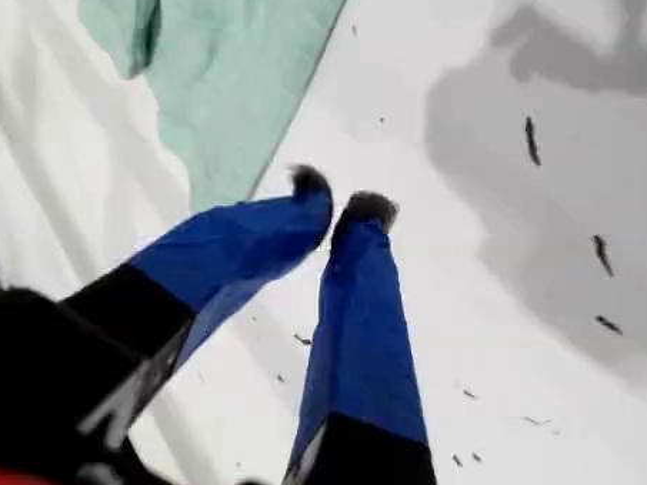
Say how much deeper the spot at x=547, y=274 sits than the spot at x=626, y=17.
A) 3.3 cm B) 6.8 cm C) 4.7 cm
C) 4.7 cm
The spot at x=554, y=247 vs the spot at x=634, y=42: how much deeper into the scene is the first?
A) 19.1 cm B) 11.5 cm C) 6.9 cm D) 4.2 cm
D) 4.2 cm
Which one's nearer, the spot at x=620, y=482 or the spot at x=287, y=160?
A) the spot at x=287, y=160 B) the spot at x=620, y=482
B) the spot at x=620, y=482
